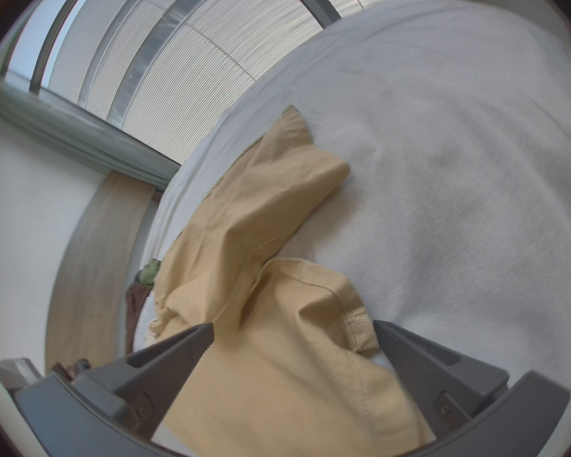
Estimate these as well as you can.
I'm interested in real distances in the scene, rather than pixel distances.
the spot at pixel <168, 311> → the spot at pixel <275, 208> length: 21.4 centimetres
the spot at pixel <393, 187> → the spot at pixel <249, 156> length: 21.0 centimetres
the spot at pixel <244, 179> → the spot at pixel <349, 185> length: 8.2 centimetres
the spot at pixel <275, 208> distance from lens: 10.8 centimetres
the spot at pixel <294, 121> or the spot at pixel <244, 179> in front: the spot at pixel <244, 179>
